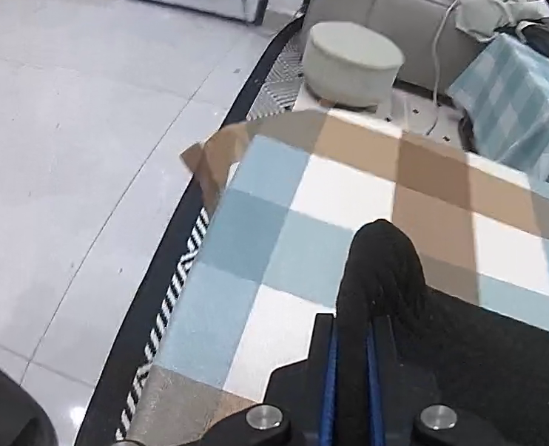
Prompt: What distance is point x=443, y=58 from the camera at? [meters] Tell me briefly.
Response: The z-distance from the camera to point x=443, y=58 is 1.436m.

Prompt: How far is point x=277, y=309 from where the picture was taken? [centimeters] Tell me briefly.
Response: Looking through the camera, point x=277, y=309 is about 25.1cm away.

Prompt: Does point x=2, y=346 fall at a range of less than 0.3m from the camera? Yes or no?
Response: No.

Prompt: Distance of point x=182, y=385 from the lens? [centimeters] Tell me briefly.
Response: From where the picture was taken, point x=182, y=385 is about 21.0cm away.

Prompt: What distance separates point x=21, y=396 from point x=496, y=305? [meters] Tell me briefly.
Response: Measured point to point, point x=21, y=396 and point x=496, y=305 are 0.689m apart.

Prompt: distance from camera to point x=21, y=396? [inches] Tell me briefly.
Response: Point x=21, y=396 sits 24.2in from the camera.

